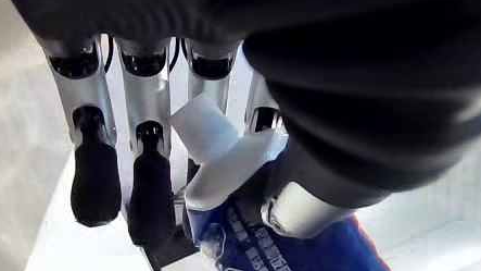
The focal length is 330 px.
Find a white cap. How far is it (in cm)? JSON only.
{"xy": [207, 133], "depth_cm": 11.3}
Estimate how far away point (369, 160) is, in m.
0.062
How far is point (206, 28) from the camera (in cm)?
6.8
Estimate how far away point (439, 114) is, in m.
0.054
